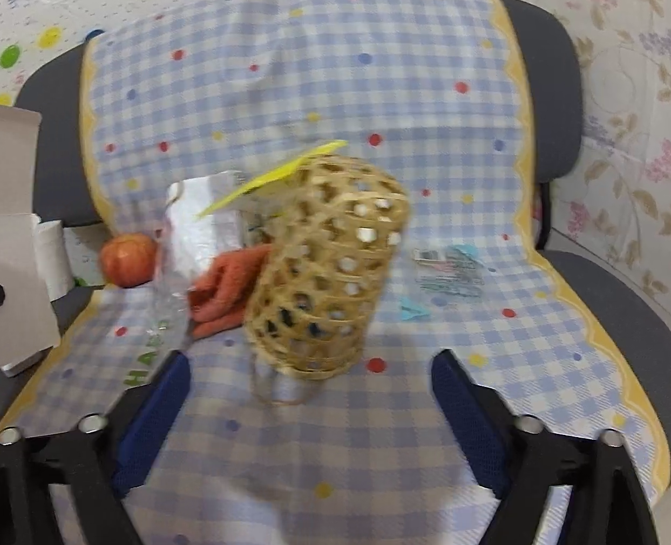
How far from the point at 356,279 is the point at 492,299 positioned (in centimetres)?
20.5

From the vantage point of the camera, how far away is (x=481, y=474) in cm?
6.8

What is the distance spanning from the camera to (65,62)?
0.935ft

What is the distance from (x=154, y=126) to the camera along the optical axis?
325 millimetres

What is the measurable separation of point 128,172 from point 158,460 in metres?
0.34

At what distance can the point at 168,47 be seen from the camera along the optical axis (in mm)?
295

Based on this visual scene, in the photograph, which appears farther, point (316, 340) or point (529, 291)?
point (529, 291)

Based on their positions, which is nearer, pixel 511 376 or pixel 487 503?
pixel 487 503

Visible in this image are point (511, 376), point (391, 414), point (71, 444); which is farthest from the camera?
point (511, 376)

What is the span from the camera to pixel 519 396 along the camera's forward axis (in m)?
0.21

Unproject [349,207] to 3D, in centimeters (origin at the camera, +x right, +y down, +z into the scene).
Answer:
(0.7, -3.2, 16.0)

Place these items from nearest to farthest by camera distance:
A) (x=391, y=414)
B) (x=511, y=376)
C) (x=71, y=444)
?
(x=71, y=444)
(x=391, y=414)
(x=511, y=376)

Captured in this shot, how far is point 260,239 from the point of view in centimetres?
34.1

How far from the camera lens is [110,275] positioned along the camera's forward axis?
0.36m

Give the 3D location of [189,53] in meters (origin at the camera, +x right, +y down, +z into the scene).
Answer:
(-0.165, -0.256, 0.298)

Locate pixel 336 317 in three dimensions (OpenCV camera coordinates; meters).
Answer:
(0.001, 0.026, 0.197)

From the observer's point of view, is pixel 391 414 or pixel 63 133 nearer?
pixel 391 414

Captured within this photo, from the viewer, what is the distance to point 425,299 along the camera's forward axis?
0.32 m

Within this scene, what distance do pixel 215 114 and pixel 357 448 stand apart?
350 mm

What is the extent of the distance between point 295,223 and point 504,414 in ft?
0.45

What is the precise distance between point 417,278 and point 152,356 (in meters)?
0.28

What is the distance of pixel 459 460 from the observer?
177 millimetres

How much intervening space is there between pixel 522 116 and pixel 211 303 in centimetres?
41.1
